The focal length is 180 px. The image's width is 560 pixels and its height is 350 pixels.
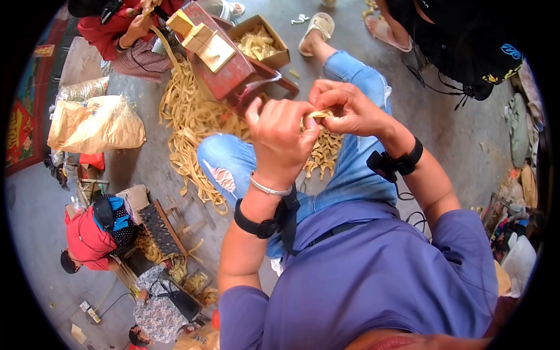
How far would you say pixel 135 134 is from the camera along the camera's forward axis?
37.71 inches

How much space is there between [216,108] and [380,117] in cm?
71.3

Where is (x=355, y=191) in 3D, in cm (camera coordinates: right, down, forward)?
(17.8, 4.5, 38.5)

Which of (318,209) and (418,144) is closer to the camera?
(418,144)

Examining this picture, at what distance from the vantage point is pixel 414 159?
0.731ft

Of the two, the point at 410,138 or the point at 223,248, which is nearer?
the point at 410,138

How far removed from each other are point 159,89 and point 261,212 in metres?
1.204

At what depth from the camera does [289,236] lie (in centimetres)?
37.0

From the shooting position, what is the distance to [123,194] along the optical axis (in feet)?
3.006

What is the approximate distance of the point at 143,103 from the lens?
100.3 centimetres

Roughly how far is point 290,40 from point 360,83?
55.1cm

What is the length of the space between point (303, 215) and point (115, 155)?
1867 millimetres

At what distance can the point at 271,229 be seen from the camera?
259 millimetres

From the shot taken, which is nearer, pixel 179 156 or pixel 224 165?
pixel 224 165

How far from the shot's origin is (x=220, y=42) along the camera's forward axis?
0.351 meters

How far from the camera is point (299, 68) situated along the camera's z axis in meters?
0.723

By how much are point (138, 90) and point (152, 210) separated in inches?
40.63

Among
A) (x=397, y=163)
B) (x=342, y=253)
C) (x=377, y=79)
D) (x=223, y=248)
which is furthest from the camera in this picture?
(x=377, y=79)

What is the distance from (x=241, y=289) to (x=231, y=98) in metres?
0.556

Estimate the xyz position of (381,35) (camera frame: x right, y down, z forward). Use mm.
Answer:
(503, -660, 563)

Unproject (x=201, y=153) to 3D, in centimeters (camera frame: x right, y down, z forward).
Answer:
(-17.9, -4.3, 39.0)

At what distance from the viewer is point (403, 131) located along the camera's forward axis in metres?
0.216

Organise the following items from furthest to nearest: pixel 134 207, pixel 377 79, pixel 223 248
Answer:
pixel 134 207
pixel 377 79
pixel 223 248
